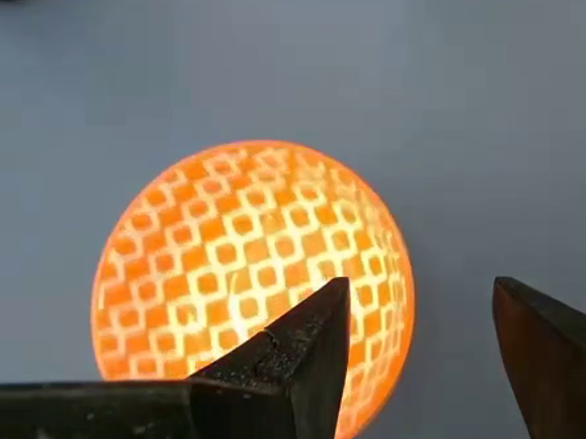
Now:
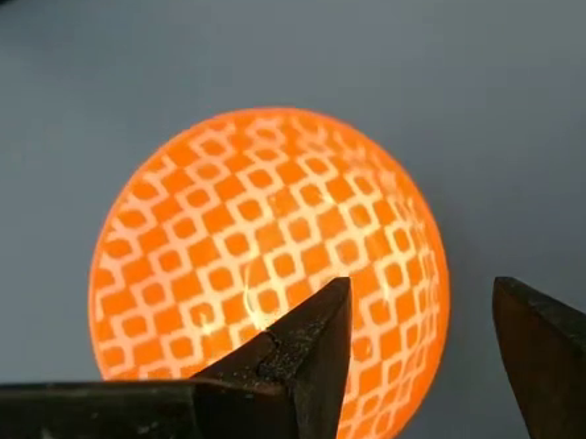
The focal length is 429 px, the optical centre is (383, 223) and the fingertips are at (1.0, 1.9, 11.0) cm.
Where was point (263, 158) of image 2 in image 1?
[263, 181]
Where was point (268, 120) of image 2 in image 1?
[276, 151]
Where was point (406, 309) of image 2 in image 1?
[372, 325]
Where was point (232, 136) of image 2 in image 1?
[242, 160]
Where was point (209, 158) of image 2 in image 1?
[216, 176]
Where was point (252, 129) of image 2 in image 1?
[260, 157]
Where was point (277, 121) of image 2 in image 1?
[283, 153]
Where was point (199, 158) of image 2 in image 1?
[208, 175]
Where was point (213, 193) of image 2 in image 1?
[212, 205]
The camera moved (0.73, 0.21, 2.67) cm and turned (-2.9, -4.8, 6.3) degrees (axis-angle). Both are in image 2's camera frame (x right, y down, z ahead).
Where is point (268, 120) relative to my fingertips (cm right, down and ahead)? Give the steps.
Match in image 1: (276, 151)
Lens distortion: small
Corrected for the turn = (276, 151) rotated by (2.9, 4.8, -6.3) degrees = (304, 140)
Disparity in x = 304 − 268 = 36 px
Pixels from centre = 304 − 383 = -79 px
Depth = (focal length × move right − pixels from centre × move ahead) ÷ disparity = (429 × 0.73 − (-79) × 2.67) ÷ 36 = (313.17 − (-210.93)) ÷ 36 = 524.1 ÷ 36 = 14.6 cm
Right of the camera = (x − centre x) × depth ÷ focal length = (268 − 383) × 14.6 ÷ 429 = -3.9 cm
Down from the camera = (y − centre y) × depth ÷ focal length = (120 − 223) × 14.6 ÷ 429 = -3.5 cm
From the fingertips = (right, down, depth) − fingertips = (-3.9, -3.5, 14.6) − (1.0, 1.9, 11.0) = (-4.9, -5.4, 3.6) cm
Between the fingers? no
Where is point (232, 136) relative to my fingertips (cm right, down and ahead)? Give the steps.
Match in image 1: (242, 160)
Lens distortion: small
Corrected for the turn = (242, 160) rotated by (2.9, 4.8, -6.3) degrees = (273, 153)
Disparity in x = 273 − 232 = 41 px
Pixels from centre = 273 − 383 = -110 px
Depth = (focal length × move right − pixels from centre × move ahead) ÷ disparity = (429 × 0.73 − (-110) × 2.67) ÷ 41 = (313.17 − (-293.7)) ÷ 41 = 606.87 ÷ 41 = 14.8 cm
Right of the camera = (x − centre x) × depth ÷ focal length = (232 − 383) × 14.8 ÷ 429 = -5.2 cm
Down from the camera = (y − centre y) × depth ÷ focal length = (136 − 223) × 14.8 ÷ 429 = -3.0 cm
From the fingertips = (right, down, depth) − fingertips = (-5.2, -3.0, 14.8) − (1.0, 1.9, 11.0) = (-6.2, -4.9, 3.8) cm
Between the fingers? no
